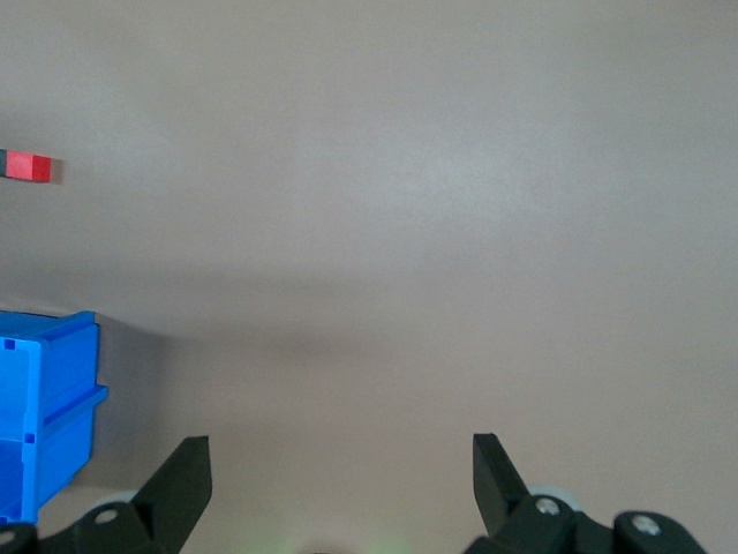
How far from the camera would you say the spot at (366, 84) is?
It's 24.7 inches away.
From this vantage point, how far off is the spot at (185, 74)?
It's 24.8 inches away.
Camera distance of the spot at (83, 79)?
Maybe 24.9 inches.
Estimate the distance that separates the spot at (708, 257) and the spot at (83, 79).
Roughly 37.3 inches.
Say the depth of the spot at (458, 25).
It's roughly 24.3 inches from the lens.
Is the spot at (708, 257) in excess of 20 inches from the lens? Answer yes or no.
Yes.
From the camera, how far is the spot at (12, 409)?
Around 21.7 inches.
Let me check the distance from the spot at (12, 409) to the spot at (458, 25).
That's roughly 30.3 inches.
